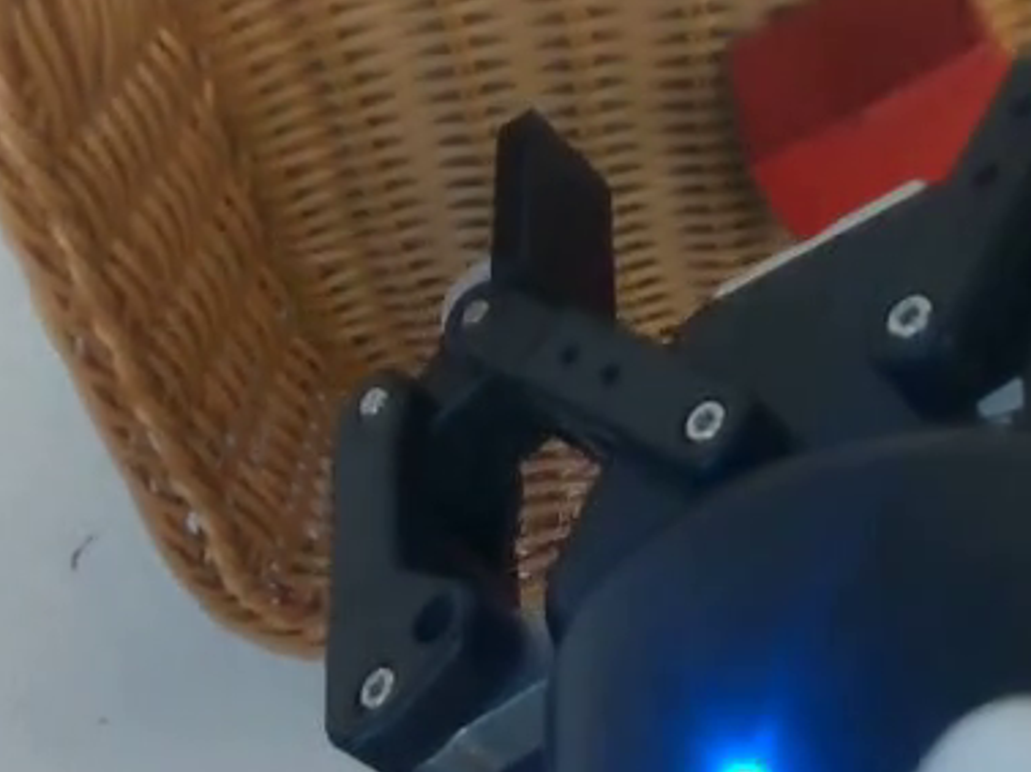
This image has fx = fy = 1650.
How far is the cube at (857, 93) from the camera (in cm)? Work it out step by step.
Actual size: about 5.1 cm
Opposite edges: (746, 156), (984, 22)
Size in pixels = sqrt((984 - 746)^2 + (156 - 22)^2) = 273 px
Distance = focal length * actual size / size in pixels = 1650 * 5.1 / 273 = 30.8 cm
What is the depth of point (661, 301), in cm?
38.8
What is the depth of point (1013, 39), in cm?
35.2
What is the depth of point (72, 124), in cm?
30.9
